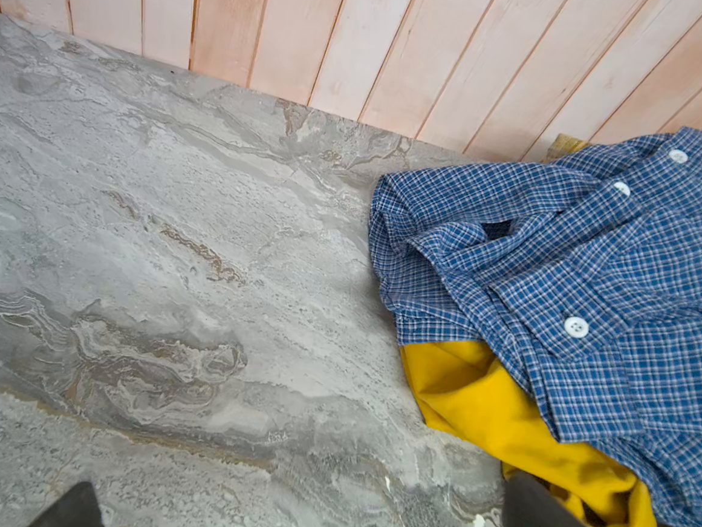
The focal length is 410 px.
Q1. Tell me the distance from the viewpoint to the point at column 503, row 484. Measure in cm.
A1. approx. 28.1 centimeters

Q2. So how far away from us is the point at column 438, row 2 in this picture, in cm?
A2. approx. 41.7 centimeters

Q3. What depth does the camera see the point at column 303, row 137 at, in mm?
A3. approx. 409 millimeters

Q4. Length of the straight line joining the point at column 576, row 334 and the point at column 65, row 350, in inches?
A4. approx. 11.9 inches

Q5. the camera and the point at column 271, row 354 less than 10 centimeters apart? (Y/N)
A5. N

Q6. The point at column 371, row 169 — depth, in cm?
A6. approx. 42.3 centimeters

